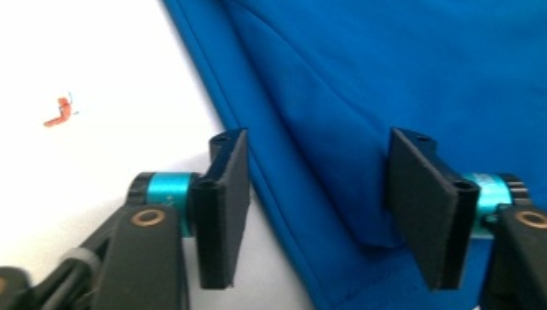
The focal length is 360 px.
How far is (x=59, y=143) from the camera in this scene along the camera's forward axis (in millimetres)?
111

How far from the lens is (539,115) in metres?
0.145

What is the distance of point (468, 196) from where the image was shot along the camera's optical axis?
0.068m

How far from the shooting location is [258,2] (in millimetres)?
126

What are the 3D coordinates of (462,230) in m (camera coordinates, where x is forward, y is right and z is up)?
(0.070, 0.038, -0.015)

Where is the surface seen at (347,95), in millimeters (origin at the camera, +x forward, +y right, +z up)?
(119, 25, 20)

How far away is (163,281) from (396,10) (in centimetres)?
15.2

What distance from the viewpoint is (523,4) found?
0.598 feet

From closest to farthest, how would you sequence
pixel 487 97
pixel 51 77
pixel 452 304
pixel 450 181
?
pixel 450 181
pixel 452 304
pixel 51 77
pixel 487 97

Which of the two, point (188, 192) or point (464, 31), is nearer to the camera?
point (188, 192)

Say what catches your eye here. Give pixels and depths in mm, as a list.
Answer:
- small orange scrap [64,112]: 116 mm

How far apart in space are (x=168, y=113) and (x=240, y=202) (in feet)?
0.170

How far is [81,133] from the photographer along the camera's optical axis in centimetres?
11.4

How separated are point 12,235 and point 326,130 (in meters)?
0.090

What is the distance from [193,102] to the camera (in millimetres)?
126

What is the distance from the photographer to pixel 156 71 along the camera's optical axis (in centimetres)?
12.9

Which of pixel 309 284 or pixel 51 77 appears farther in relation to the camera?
pixel 51 77

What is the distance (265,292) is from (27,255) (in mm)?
64
